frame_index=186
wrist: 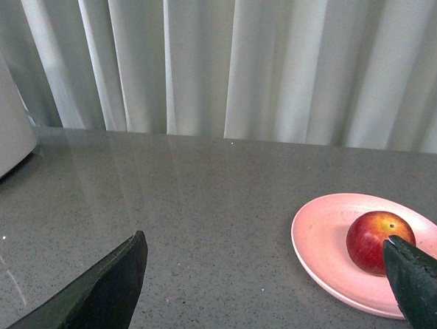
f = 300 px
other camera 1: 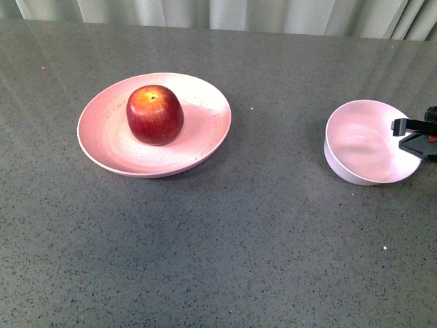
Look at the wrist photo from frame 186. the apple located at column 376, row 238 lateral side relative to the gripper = Right
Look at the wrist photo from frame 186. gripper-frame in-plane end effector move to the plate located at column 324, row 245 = Right by 4.8 in / down by 8.8 in
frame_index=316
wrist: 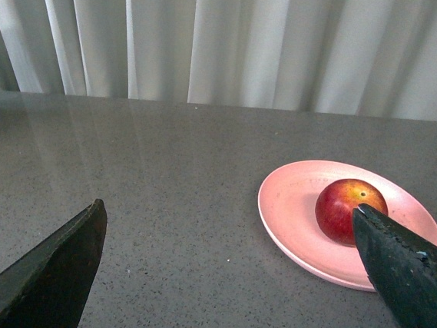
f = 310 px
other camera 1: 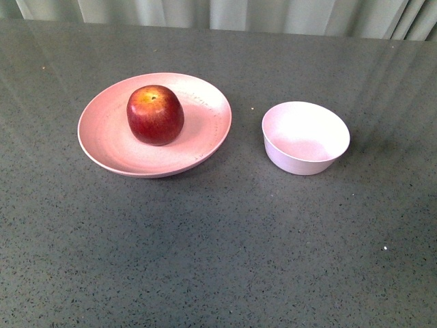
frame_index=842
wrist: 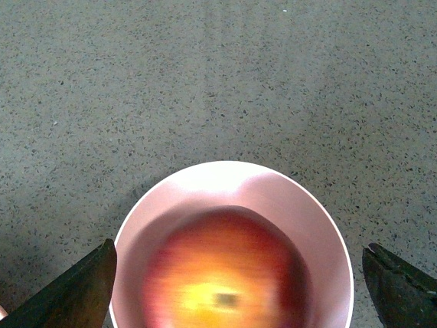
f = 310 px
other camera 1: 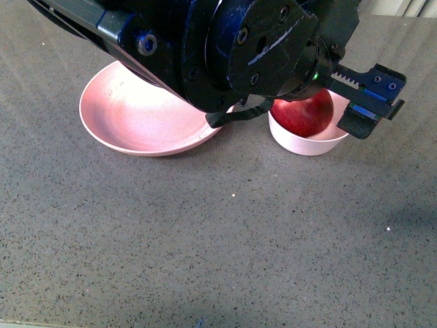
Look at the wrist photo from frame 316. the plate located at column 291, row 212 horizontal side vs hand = Right
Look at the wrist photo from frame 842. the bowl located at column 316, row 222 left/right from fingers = Right by 1.9 in
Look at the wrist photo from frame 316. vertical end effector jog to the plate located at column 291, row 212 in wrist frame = Down by 8.8 in
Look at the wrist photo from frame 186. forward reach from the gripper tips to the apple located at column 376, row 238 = 7.7 in
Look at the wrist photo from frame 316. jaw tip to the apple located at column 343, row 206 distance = 12.0 in
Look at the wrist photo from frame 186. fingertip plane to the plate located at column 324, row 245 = 9.7 in
